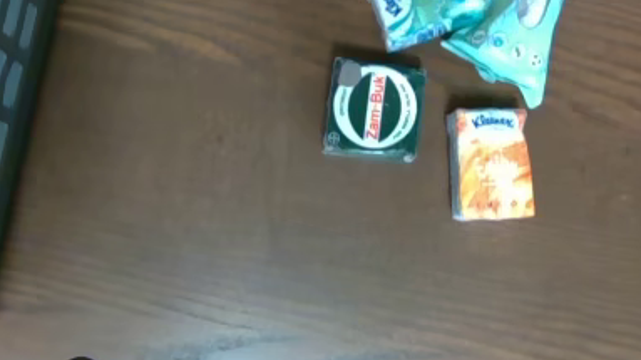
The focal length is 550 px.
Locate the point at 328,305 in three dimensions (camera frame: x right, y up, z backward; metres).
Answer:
(0.006, -0.086, -0.372)

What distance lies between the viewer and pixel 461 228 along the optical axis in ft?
1.240

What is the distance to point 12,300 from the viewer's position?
14.58 inches

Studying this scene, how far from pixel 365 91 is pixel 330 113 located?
2.7 cm

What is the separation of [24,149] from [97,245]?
7.9 cm

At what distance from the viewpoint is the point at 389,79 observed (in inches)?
14.25

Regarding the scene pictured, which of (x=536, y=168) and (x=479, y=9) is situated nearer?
(x=479, y=9)

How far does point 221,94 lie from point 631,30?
0.307 meters

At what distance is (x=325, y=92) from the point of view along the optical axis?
38.7 cm

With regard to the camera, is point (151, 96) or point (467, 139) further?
point (151, 96)

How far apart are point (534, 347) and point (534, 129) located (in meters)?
0.156

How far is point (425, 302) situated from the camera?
0.373 meters

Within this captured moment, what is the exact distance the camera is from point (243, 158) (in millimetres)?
381

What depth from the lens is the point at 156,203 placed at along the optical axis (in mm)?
378

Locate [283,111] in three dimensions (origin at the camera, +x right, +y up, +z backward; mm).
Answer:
(-25, 47, -385)

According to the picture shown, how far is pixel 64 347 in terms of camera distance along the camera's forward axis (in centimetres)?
36.8

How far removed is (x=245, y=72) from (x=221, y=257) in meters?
0.128

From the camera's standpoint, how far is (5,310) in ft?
1.213

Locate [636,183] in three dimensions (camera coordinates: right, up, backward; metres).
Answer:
(0.234, -0.002, -0.382)

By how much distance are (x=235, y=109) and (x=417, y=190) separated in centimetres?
13.9
